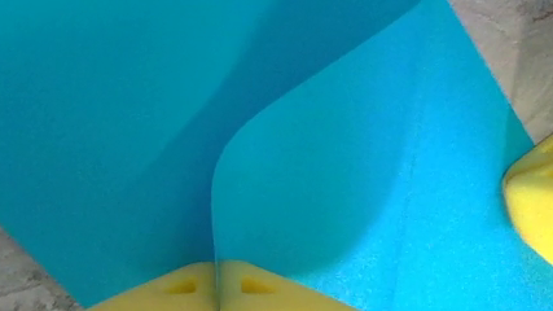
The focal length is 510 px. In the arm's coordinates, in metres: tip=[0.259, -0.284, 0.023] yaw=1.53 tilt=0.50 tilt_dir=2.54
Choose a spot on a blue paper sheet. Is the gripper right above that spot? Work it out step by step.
Blue paper sheet: at (132, 7)
Where the gripper would land: (204, 276)
Offset right in the image ≈ -0.013 m
Offset up in the image ≈ 0.052 m
Image right, in the arm's axes = (cos(yaw), sin(yaw)) = (cos(1.53), sin(1.53)) = (0.041, 0.999)
Image up, in the arm's axes = (-sin(yaw), cos(yaw)) = (-0.999, 0.041)
Move = offset right * image right + offset up * image up = -0.013 * (0.041, 0.999) + 0.052 * (-0.999, 0.041) = (-0.052, -0.011) m
Goal = tip + move = (0.259, -0.284) + (-0.052, -0.011) = (0.207, -0.295) m
Distance to move = sqrt((-0.052)^2 + (-0.011)^2) = 0.053 m
Lined up (within 0.02 m)? 0.053 >= 0.02, so no
